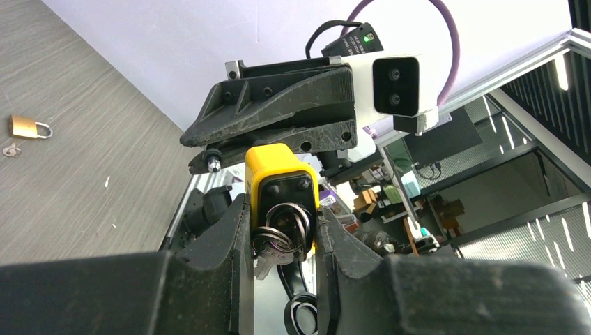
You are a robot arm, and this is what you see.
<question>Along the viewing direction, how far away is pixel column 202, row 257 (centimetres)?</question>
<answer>7.9 cm.</answer>
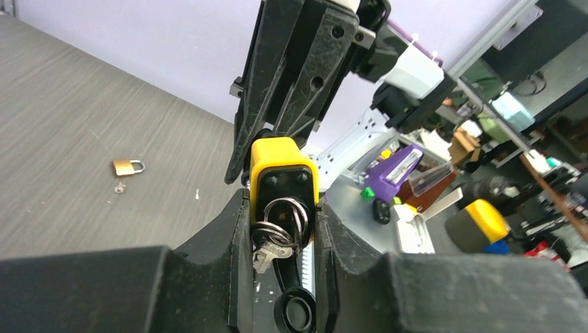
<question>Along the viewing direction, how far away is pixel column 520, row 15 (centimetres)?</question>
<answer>68.0 cm.</answer>
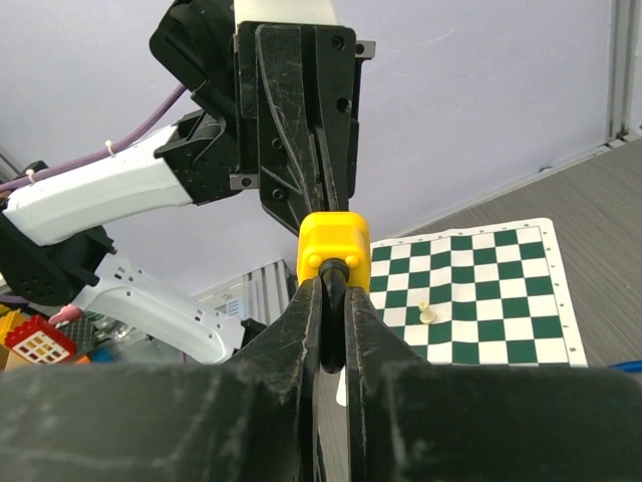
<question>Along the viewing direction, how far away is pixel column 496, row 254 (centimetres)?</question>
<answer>70.9 cm.</answer>
